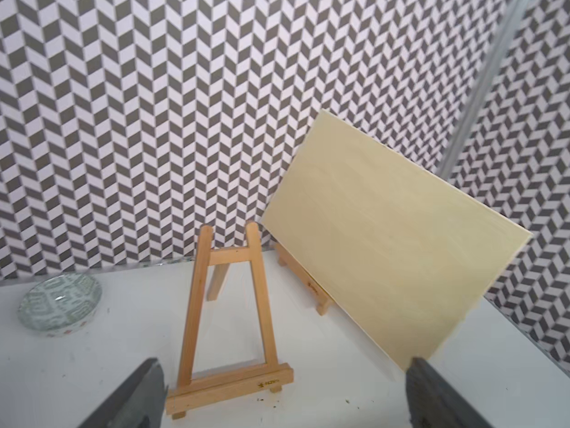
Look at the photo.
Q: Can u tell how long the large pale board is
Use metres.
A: 0.441 m
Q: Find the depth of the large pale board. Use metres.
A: 0.525 m
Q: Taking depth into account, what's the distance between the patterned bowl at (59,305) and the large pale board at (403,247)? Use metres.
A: 0.632 m
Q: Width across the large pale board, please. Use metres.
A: 0.281 m
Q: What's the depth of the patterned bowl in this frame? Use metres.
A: 0.572 m
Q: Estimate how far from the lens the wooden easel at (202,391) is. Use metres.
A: 0.451 m
